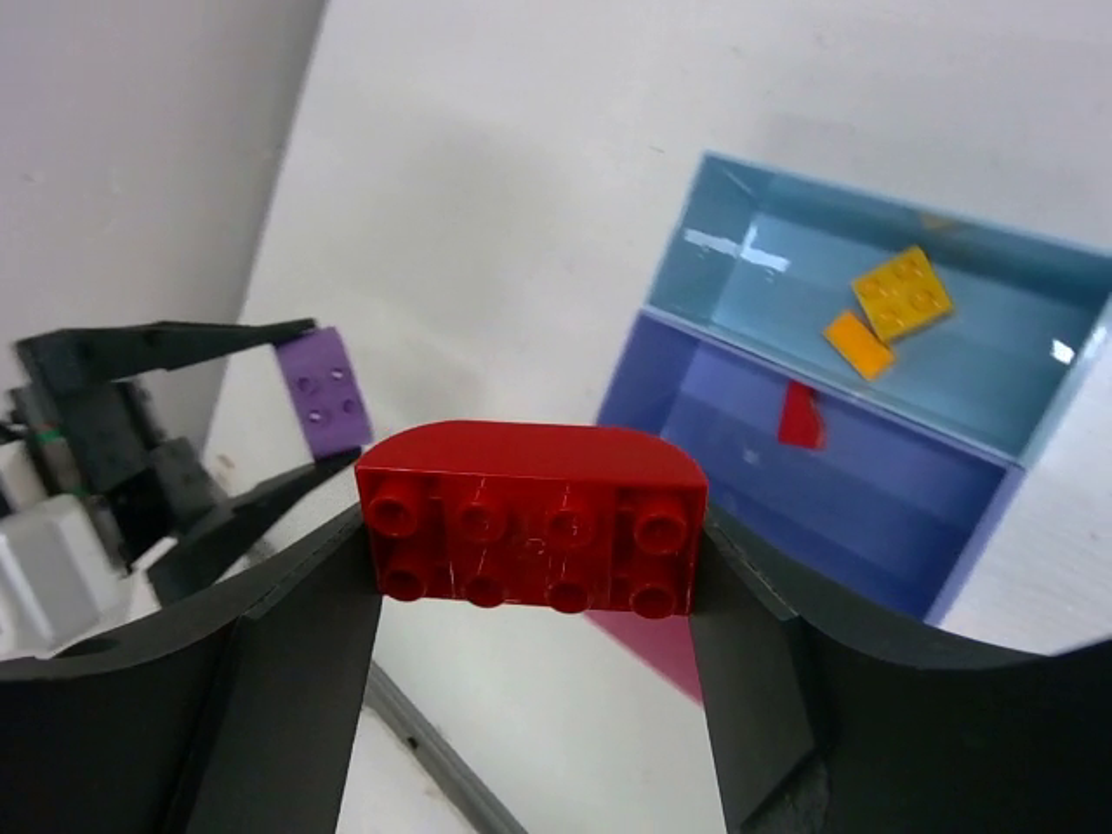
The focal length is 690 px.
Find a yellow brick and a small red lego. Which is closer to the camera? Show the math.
Yellow brick: at (900, 296), depth: about 29.5 cm
Small red lego: at (574, 520), depth: about 11.9 cm
Comparison: 11.9 < 29.5
Answer: small red lego
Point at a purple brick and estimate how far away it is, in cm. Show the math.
Pixel: (315, 364)
Endpoints: (305, 338), (345, 449)
Apparent size = sqrt((345 - 305)^2 + (449 - 338)^2) = 118 px
Actual size: about 5.6 cm
Depth = focal length * actual size / apparent size = 690 * 5.6 / 118 = 32.7 cm
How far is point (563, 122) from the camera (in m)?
0.438
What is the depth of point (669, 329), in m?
0.340
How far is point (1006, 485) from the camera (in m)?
0.227
